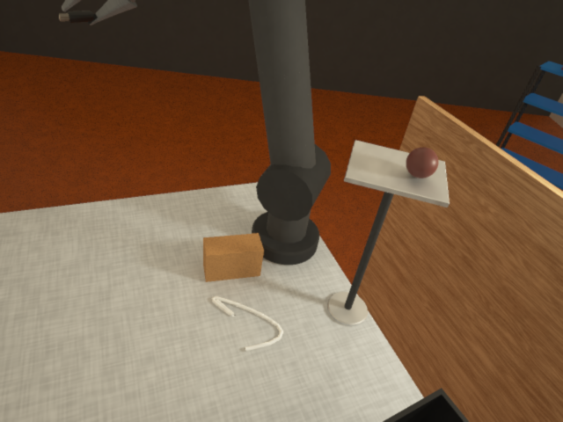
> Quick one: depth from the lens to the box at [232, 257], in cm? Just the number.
70.8
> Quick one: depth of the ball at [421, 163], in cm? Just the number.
49.5
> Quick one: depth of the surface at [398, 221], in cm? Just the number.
117.9
